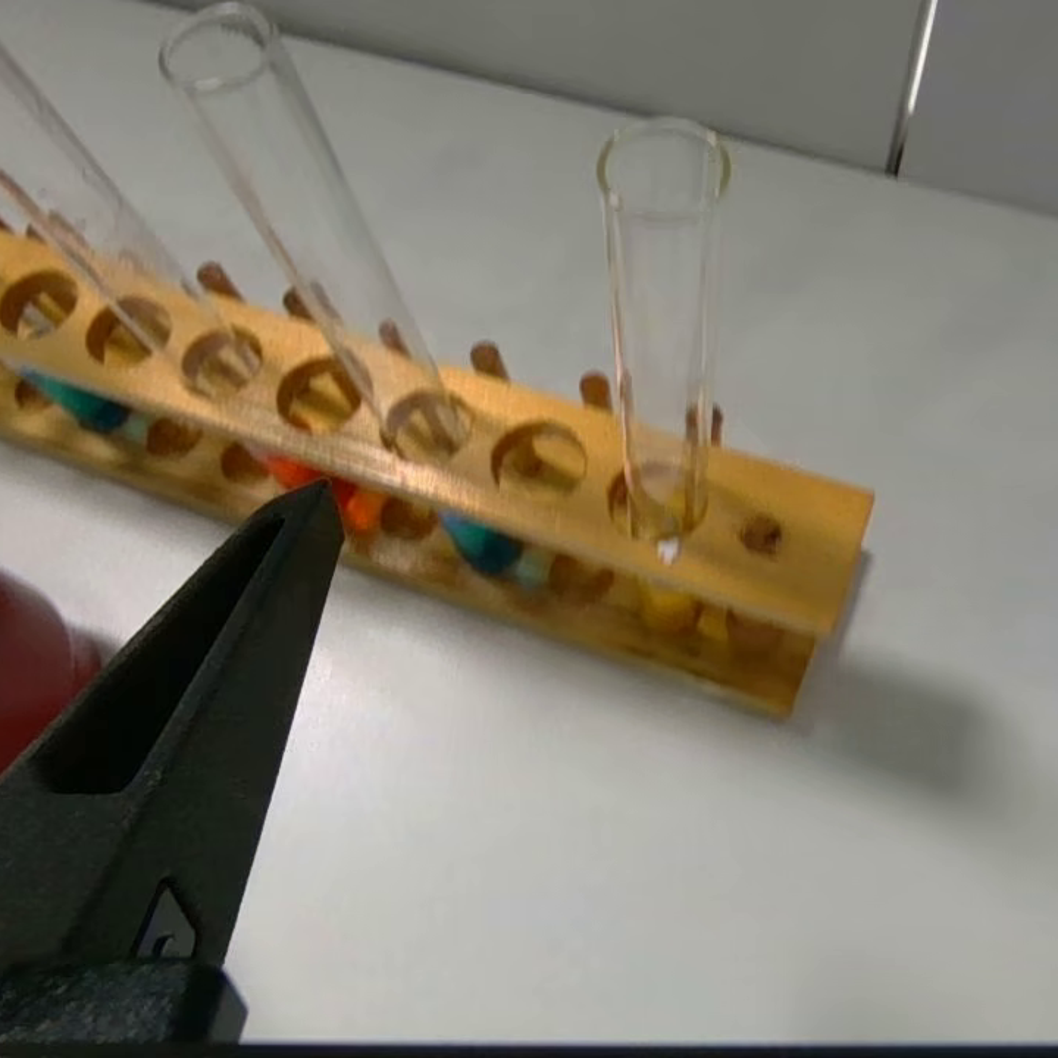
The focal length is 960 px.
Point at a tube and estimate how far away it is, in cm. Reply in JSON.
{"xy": [231, 71], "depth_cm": 14.2}
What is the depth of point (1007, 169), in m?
0.345
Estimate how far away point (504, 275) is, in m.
0.361
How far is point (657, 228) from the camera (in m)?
0.126
